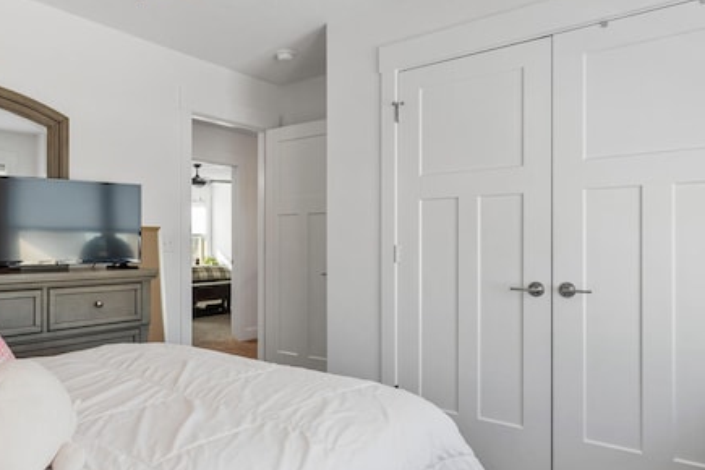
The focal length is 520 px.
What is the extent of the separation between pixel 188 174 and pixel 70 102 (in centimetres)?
92

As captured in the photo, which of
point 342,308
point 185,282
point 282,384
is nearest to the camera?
point 282,384

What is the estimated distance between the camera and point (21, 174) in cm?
285

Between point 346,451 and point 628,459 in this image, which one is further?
point 628,459

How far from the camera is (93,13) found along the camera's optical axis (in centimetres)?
312

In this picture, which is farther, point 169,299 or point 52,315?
point 169,299

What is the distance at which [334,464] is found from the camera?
1.00 m

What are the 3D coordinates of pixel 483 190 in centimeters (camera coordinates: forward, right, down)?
(271, 66, -22)

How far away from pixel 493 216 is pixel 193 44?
2.38 metres

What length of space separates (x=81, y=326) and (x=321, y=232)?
1984 mm

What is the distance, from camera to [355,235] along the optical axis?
3134mm

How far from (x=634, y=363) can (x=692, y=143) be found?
94 cm

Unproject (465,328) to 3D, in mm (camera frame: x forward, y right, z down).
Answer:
(2725, 589, 494)

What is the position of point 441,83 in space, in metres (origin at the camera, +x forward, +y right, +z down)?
(2.86, 0.46, -0.80)

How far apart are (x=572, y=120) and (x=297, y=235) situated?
2.35 m

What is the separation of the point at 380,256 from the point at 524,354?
3.11 ft

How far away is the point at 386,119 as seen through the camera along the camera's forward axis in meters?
3.02

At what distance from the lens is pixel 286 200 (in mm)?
4278

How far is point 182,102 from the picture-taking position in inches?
148

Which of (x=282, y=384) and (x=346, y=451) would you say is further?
(x=282, y=384)

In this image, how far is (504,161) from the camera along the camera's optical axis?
8.73 feet

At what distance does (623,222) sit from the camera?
2.35 metres

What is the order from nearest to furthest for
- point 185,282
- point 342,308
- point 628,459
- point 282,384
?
1. point 282,384
2. point 628,459
3. point 342,308
4. point 185,282
